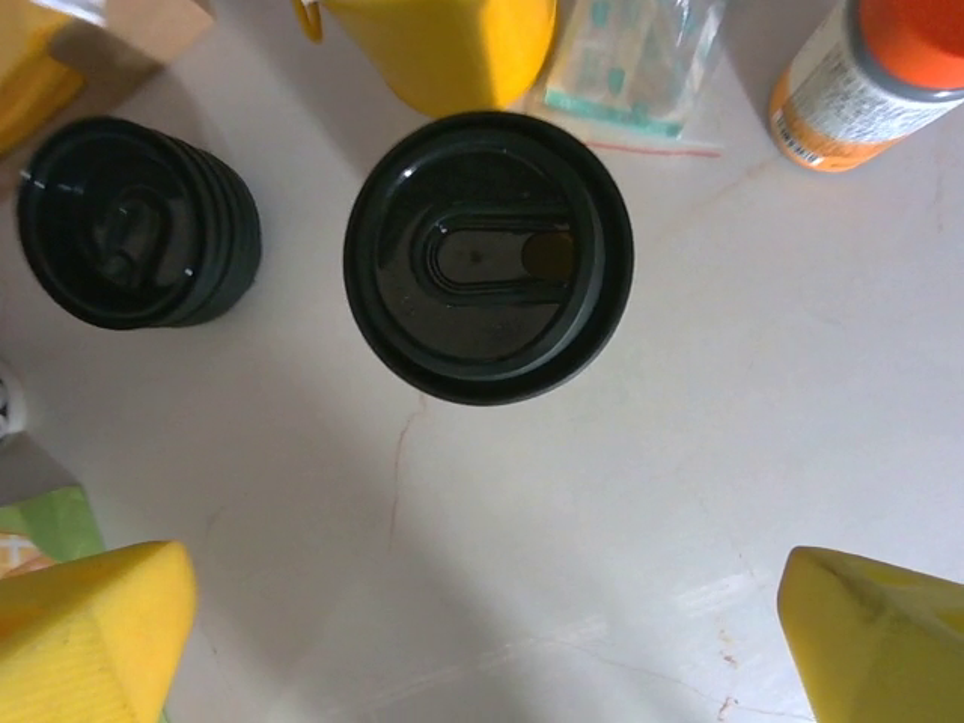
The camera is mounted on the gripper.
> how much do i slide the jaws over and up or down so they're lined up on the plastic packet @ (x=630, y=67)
right: 64 millimeters / up: 72 millimeters
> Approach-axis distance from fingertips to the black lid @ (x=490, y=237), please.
approximately 101 millimeters
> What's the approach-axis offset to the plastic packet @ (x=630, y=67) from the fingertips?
approximately 228 millimeters
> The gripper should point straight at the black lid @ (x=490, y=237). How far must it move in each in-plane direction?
right: 1 millimeter / up: 27 millimeters
